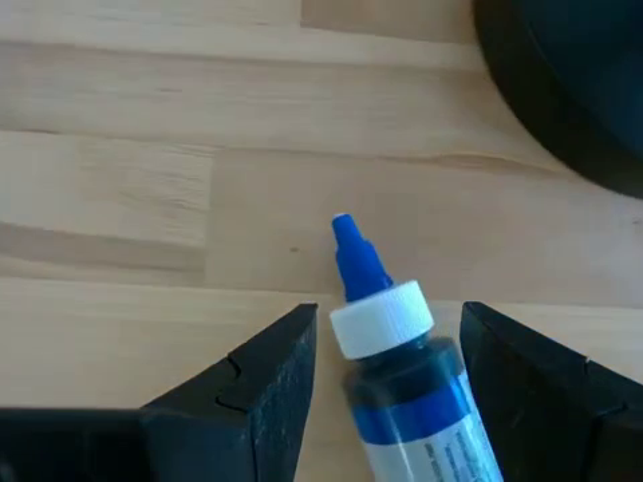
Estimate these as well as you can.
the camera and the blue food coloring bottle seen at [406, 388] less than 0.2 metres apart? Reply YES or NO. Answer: YES
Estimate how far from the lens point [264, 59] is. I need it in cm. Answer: About 15.4 centimetres
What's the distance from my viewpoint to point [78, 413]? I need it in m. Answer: About 0.036 metres
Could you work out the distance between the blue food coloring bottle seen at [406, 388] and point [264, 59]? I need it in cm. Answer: About 11.8 centimetres
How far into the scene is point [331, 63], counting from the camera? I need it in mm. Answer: About 156 millimetres
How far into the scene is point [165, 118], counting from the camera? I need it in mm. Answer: About 147 millimetres
